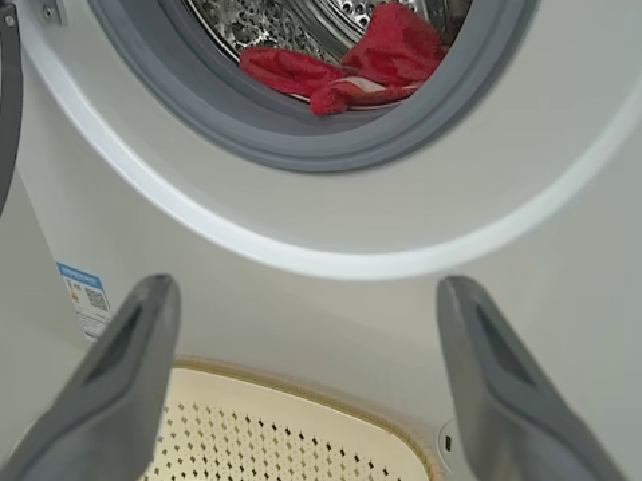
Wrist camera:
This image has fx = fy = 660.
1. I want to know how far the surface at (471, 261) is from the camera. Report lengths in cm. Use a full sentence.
From where the picture was taken, the surface at (471, 261) is about 39.7cm away.
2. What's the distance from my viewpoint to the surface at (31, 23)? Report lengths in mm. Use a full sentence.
The z-distance from the camera to the surface at (31, 23) is 477mm.
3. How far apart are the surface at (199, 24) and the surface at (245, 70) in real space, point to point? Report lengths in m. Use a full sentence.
A straight line from the surface at (199, 24) to the surface at (245, 70) would be 0.052m long.
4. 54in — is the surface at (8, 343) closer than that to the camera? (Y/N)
Y
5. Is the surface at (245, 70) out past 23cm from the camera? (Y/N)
Y
